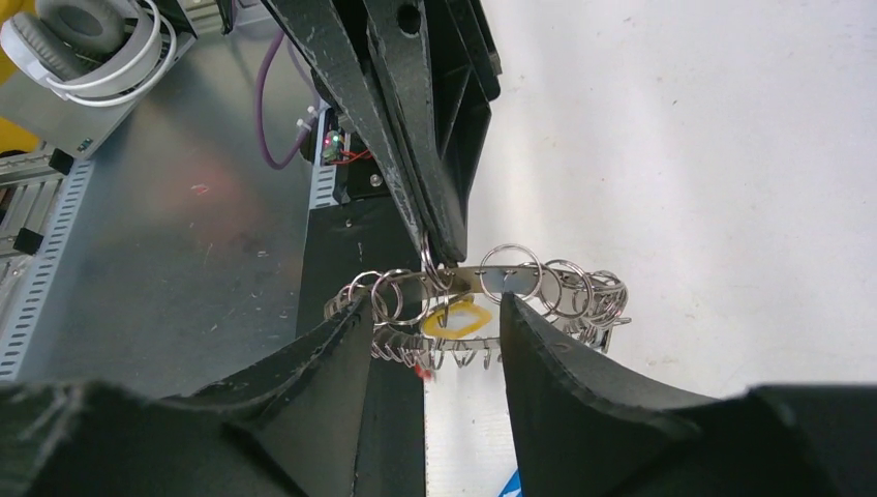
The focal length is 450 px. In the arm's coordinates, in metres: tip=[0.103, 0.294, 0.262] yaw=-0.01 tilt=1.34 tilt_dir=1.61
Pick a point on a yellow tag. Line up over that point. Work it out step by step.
Yellow tag: at (464, 308)
Spot straight below the gripper: (451, 329)
Offset right in the image: about 0.006 m
Offset up in the image: about 0.007 m
Image right, in the arm's axes = (cos(yaw), sin(yaw)) = (cos(-0.01), sin(-0.01)) = (1.000, -0.010)
Image up, in the arm's axes = (-sin(yaw), cos(yaw)) = (0.010, 1.000)
Move = offset right * image right + offset up * image up = 0.006 * (1.000, -0.010) + 0.007 * (0.010, 1.000) = (0.006, 0.007) m
Target = tip + move = (0.103, 0.294) + (0.006, 0.007) = (0.109, 0.301) m
Length of the move = sqrt(0.006^2 + 0.007^2) = 0.009 m
Lined up before the move (within 0.02 m)? 0.009 < 0.02, so yes
